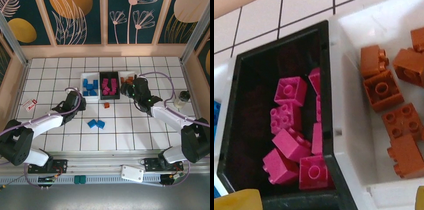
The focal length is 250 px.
| fingertips → the black plastic tray at (243, 138) (centimeters) | 19.3 |
